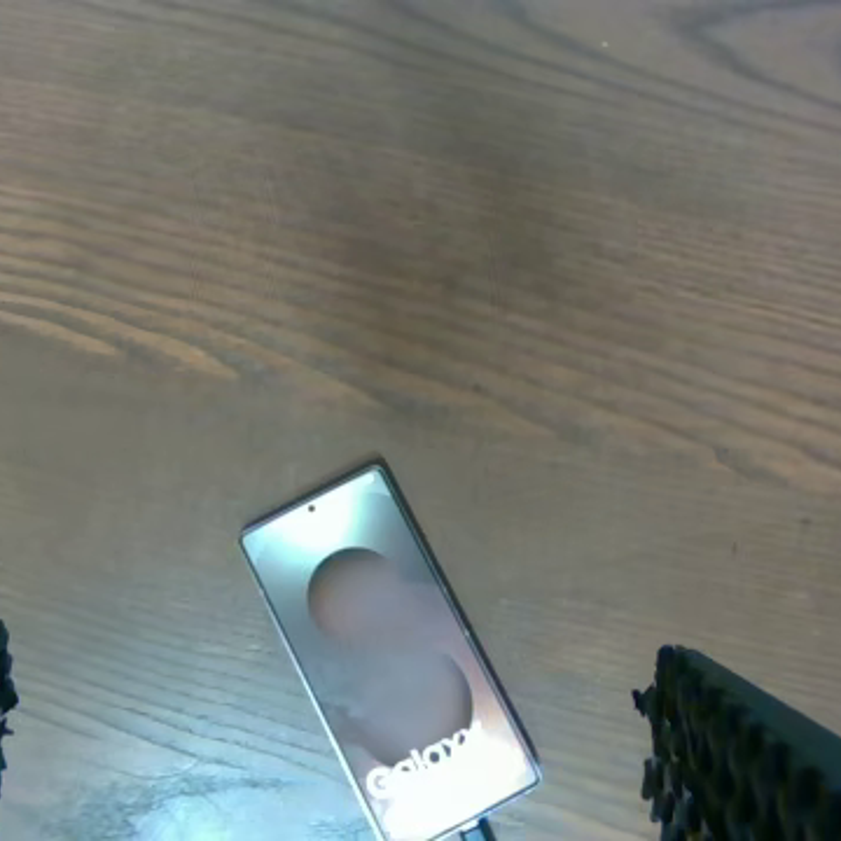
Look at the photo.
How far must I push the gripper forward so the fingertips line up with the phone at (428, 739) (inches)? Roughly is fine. 7 in.
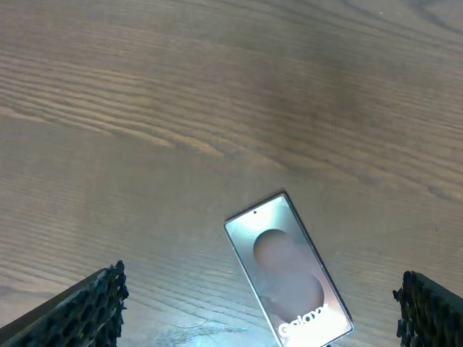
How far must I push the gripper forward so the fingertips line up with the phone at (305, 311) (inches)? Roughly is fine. 7 in.
